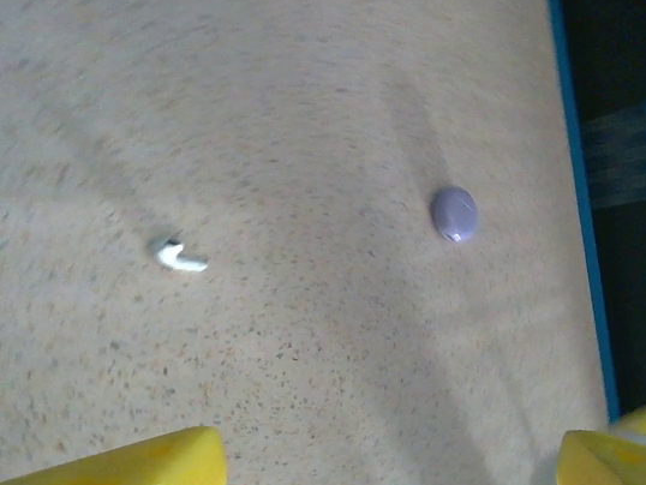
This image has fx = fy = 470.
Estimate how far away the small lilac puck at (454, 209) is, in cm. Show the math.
True span ~ 4.8 cm
Opposite edges: (454, 186), (454, 240)
Span in the image = 240 - 186 = 54 px
Distance from the camera = focal length * true span / span in the image = 470 * 4.8 / 54 = 41.8 cm
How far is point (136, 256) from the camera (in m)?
0.252
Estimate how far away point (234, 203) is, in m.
0.294
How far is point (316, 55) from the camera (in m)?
0.349
